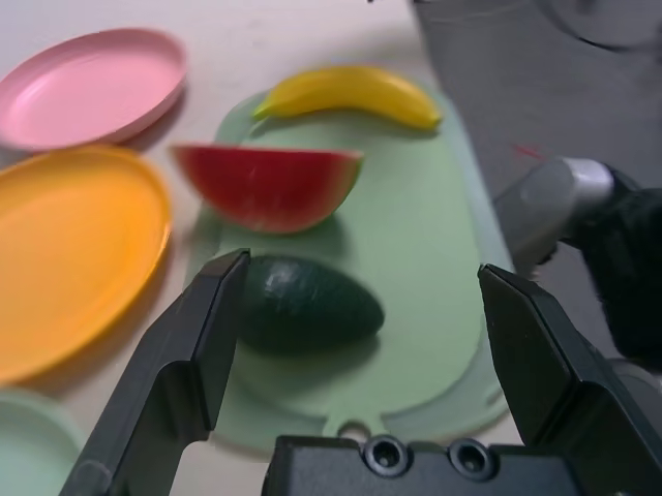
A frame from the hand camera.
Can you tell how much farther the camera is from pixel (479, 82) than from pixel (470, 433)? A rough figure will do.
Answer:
approx. 1.4 metres
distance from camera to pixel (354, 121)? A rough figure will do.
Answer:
approx. 0.4 metres
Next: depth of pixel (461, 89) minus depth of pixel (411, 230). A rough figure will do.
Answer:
approx. 1.3 metres
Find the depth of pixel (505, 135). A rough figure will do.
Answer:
approx. 1.5 metres
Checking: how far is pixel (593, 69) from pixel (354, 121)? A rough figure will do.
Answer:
approx. 1.7 metres
